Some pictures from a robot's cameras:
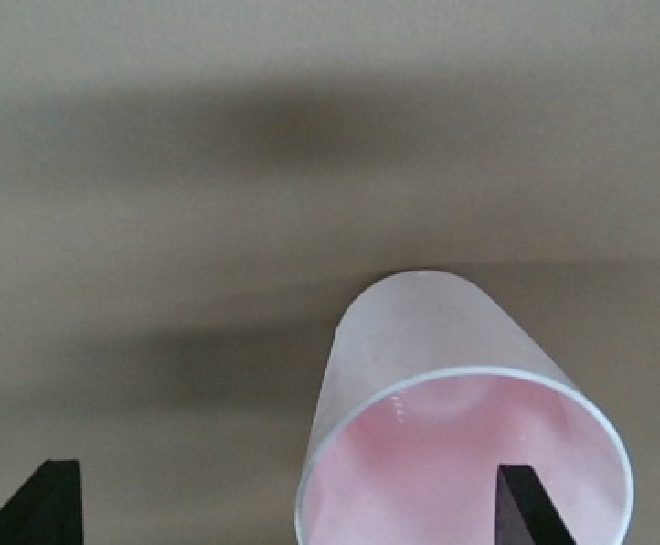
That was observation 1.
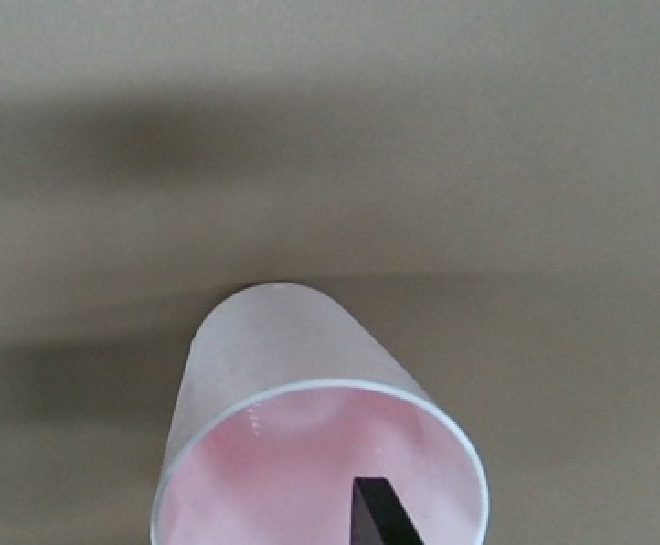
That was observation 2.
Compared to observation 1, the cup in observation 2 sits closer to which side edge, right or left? Left.
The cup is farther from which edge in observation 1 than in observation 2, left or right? Left.
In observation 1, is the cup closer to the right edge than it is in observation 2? Yes.
